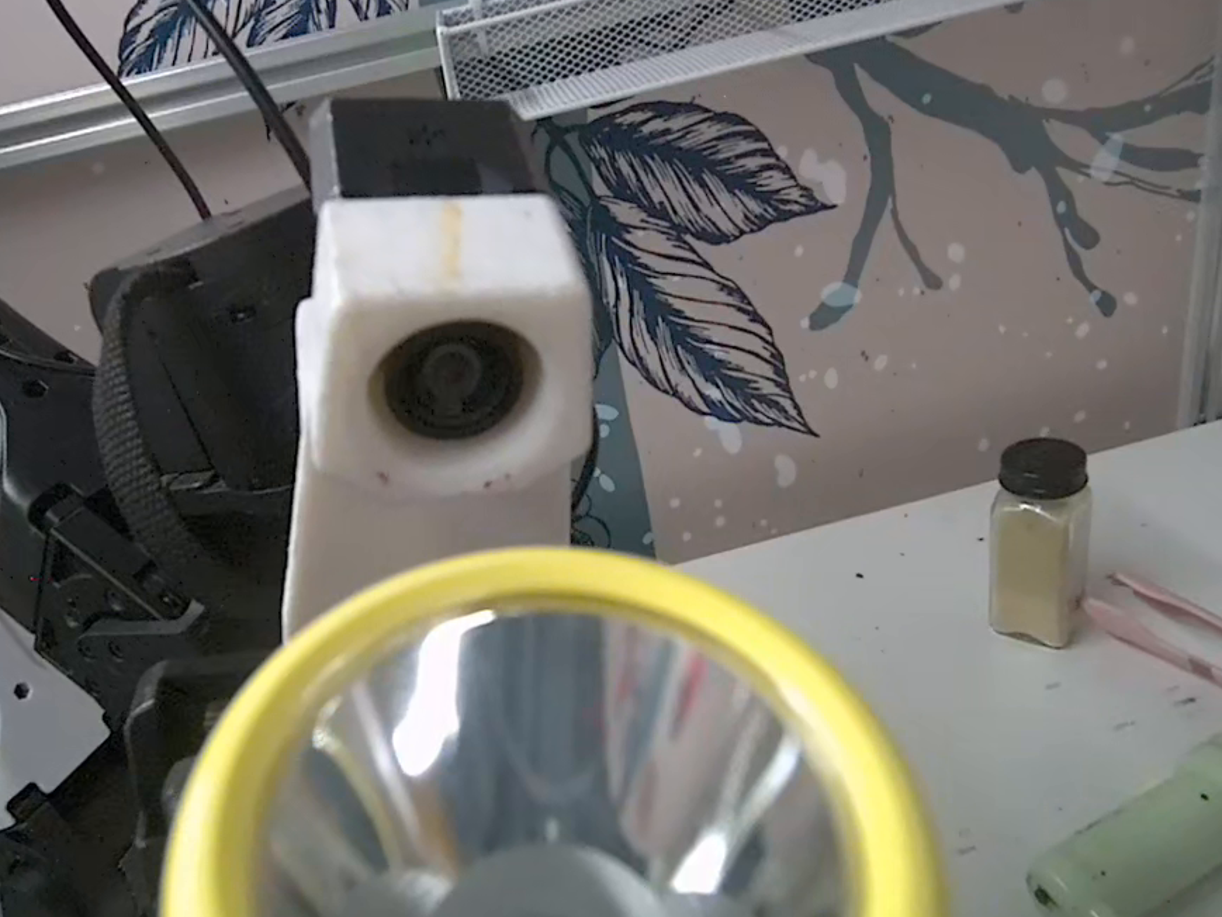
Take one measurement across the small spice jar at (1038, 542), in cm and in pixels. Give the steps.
Actual span ≈ 11.1 cm
Edges: (1034, 642), (1043, 438)
Span in the image = sqrt((1043 - 1034)^2 + (642 - 438)^2) = 204 px
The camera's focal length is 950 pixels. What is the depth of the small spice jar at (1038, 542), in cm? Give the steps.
Distance = focal length * actual span / span in the image = 950 * 11.1 / 204 = 51.7 cm
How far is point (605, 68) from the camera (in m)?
0.552
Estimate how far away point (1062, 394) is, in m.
0.747
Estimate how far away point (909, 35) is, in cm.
62.2
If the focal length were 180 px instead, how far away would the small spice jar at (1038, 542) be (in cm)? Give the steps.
Distance = focal length * actual span / span in the image = 180 * 11.1 / 204 = 9.8 cm
